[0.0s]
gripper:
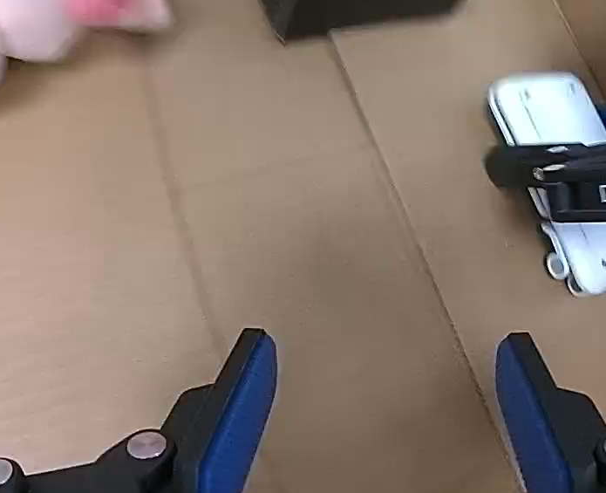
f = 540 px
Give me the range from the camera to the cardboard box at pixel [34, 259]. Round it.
18 centimeters

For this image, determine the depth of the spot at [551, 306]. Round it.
23 centimeters

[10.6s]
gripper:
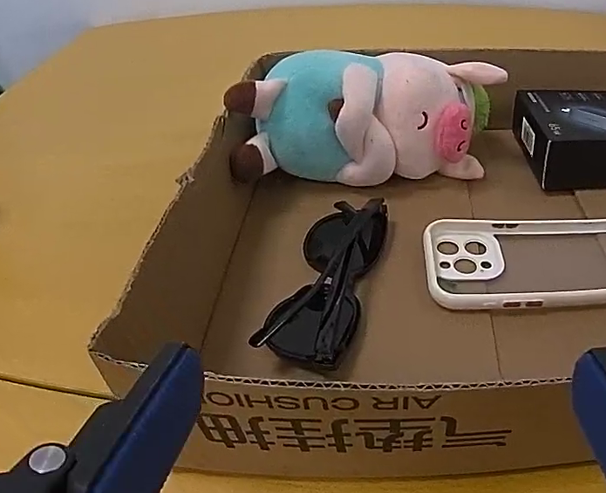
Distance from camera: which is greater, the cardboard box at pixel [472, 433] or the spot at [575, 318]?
the spot at [575, 318]

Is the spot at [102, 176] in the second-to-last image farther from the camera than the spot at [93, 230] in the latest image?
no

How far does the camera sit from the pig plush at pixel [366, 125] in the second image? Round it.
36 centimeters

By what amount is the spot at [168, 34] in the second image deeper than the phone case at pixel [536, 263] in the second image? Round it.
50 centimeters

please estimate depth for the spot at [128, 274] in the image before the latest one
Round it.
18 centimeters

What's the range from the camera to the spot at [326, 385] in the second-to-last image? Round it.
19 centimeters

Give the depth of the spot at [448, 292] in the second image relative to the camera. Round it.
32 centimeters

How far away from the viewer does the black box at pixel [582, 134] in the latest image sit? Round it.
36 centimeters

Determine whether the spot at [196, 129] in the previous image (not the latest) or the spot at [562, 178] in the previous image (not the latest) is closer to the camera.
the spot at [562, 178] in the previous image (not the latest)

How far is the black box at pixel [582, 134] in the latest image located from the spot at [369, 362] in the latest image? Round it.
24 centimeters

